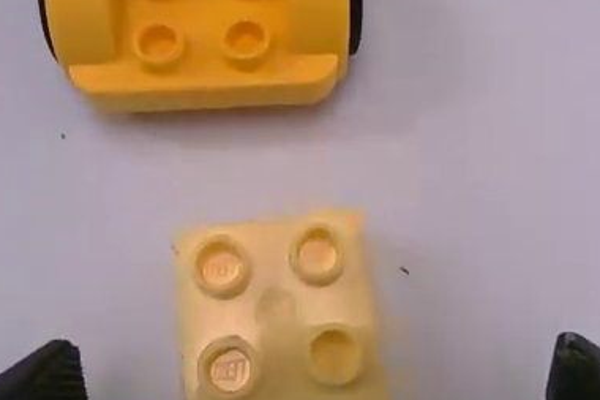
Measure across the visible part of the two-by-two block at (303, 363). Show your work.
True size ≈ 3.1 cm
Opposite edges: (184, 379), (380, 354)
Size in pixels = √((380 − 184)² + (379 − 354)²) = 198 px
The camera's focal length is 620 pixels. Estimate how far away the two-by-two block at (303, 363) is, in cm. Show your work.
Distance from the camera = focal length × true size / size in pixels = 620 × 3.1 / 198 = 9.7 cm
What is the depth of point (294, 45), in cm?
11.8
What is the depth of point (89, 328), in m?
0.12
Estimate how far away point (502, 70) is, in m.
0.14
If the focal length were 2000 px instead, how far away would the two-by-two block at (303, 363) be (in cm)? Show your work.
Distance from the camera = focal length × true size / size in pixels = 2000 × 3.1 / 198 = 31.3 cm
